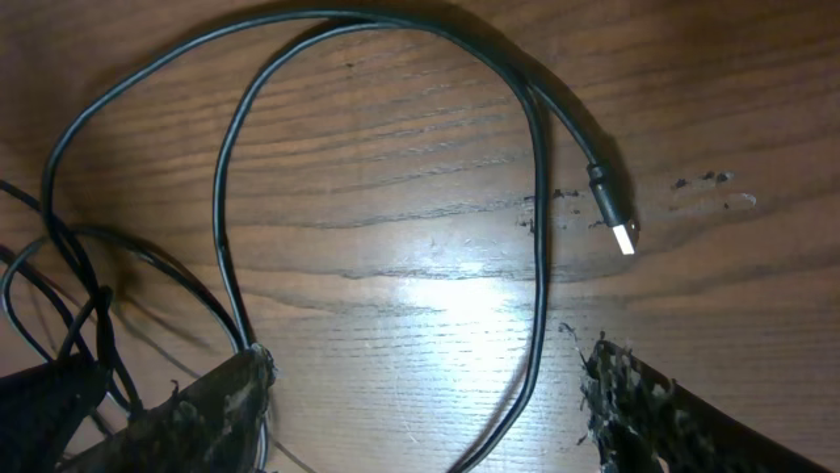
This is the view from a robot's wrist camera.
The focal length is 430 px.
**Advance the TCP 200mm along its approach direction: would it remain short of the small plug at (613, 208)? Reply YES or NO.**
NO

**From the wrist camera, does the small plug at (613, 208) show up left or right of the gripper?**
Right

